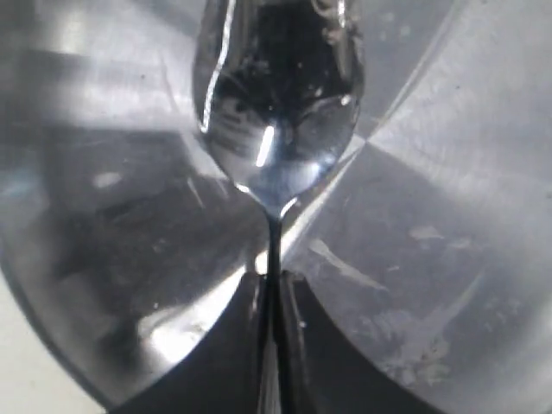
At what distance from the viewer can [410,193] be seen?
16.2 cm

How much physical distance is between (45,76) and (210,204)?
6.6cm

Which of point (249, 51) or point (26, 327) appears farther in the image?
point (26, 327)

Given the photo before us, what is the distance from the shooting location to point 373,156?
0.515ft

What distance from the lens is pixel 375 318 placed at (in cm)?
17.0

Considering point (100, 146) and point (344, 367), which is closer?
point (344, 367)

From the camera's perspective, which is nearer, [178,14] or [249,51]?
[249,51]

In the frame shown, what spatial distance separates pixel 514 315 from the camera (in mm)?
176

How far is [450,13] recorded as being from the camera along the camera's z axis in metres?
0.149

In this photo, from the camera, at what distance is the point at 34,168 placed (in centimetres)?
14.0

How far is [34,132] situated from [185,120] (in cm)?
4.8

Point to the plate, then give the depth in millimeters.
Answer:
(433, 286), 171 millimeters

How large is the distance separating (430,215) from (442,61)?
2.24 inches

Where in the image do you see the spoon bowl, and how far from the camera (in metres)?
[277, 95], 0.096 metres

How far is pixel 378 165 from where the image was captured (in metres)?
0.158

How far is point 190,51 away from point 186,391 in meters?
0.110

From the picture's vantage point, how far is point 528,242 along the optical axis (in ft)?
0.560

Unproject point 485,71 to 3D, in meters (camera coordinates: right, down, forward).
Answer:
(0.076, -0.049, 0.154)

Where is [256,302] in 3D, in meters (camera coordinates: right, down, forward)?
(-0.004, 0.022, 0.098)
